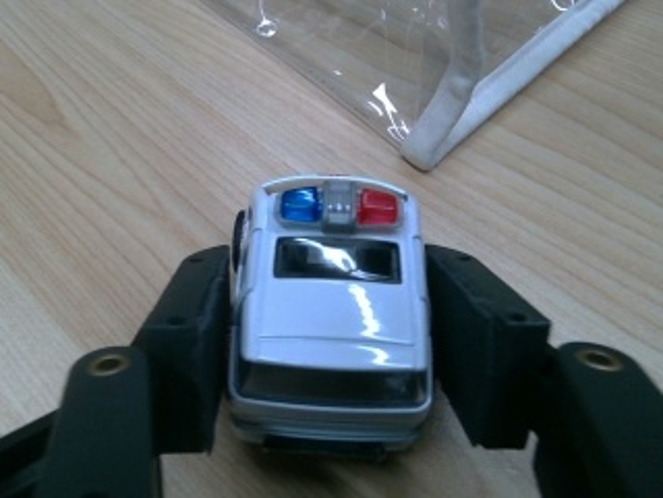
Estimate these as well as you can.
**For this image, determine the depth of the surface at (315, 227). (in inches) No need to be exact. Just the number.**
3

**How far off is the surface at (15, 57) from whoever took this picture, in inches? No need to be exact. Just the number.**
6

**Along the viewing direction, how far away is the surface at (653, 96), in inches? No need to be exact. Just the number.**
6

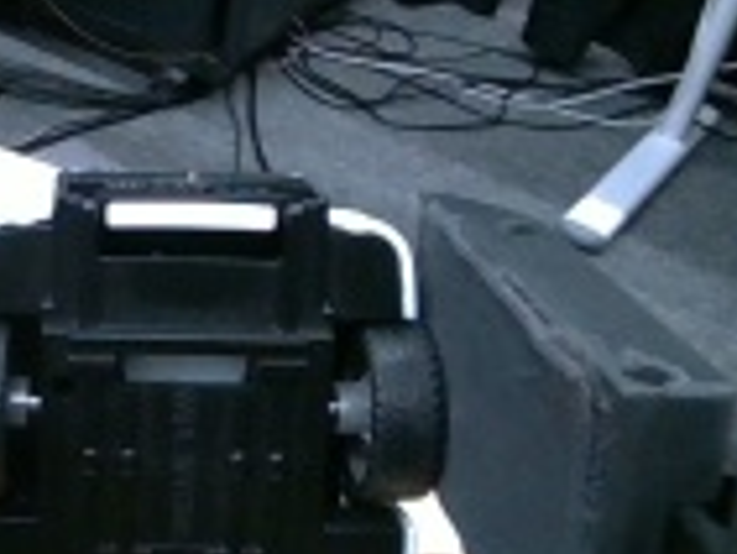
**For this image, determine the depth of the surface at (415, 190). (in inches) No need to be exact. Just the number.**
67

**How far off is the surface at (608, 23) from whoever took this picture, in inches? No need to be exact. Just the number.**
80

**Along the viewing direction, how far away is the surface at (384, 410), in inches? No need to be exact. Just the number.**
4

